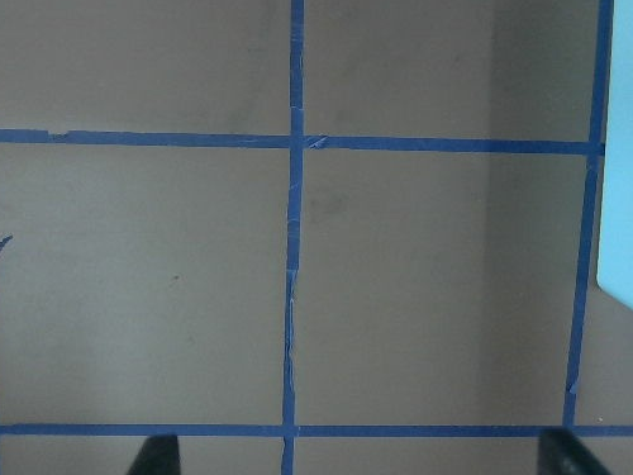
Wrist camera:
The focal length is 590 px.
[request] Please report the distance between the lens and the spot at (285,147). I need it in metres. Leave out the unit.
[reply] 0.460
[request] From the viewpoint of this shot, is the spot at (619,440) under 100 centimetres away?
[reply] Yes
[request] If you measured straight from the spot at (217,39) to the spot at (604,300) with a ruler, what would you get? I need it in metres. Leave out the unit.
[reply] 0.377
